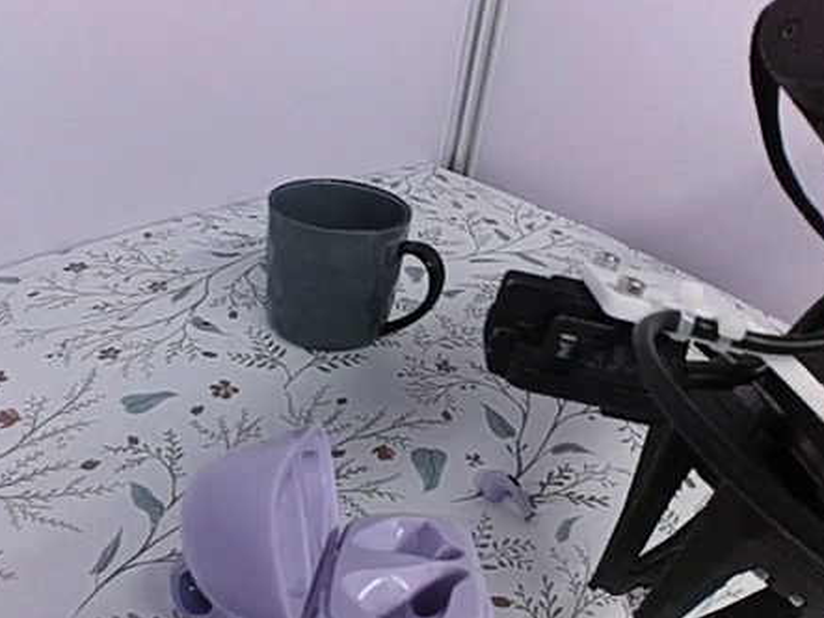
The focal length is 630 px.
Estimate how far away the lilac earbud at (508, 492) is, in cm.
31.5
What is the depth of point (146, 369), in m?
0.358
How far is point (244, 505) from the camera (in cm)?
7.3
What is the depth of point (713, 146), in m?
0.609
